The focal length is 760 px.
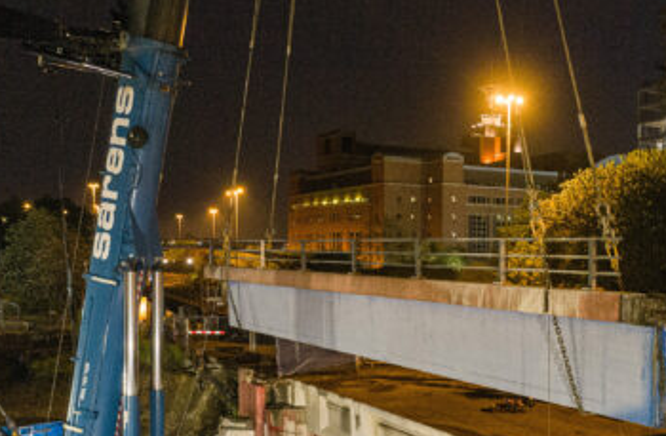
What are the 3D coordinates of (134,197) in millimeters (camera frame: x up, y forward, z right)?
(342, 15404, -3726)

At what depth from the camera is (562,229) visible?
112 ft

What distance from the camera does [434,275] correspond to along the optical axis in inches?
1978

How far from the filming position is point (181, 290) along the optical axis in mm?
70051

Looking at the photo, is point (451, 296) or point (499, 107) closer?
point (451, 296)

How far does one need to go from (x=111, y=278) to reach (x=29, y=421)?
25811mm

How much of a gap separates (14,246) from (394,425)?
156 ft

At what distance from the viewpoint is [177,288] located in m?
71.5

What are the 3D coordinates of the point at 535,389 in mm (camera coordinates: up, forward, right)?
(-3032, 13020, 3591)

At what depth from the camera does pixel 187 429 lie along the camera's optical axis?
98.0ft

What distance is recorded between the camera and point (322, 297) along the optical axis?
65.1ft

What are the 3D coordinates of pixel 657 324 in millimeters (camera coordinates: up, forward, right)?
(-1561, 10742, 4808)

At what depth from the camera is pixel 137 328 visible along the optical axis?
1412 centimetres

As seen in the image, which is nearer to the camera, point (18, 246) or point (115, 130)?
point (115, 130)

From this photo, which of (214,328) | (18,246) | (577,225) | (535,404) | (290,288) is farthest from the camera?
(18,246)

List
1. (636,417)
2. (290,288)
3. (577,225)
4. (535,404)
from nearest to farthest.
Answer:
(636,417)
(535,404)
(290,288)
(577,225)

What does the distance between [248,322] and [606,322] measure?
14065 millimetres

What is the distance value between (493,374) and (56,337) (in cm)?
4407

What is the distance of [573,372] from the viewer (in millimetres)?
12279

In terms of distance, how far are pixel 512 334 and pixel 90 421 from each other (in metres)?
8.61

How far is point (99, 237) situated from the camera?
15531 millimetres

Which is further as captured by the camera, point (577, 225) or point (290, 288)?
point (577, 225)

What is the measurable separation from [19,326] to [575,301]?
165 feet
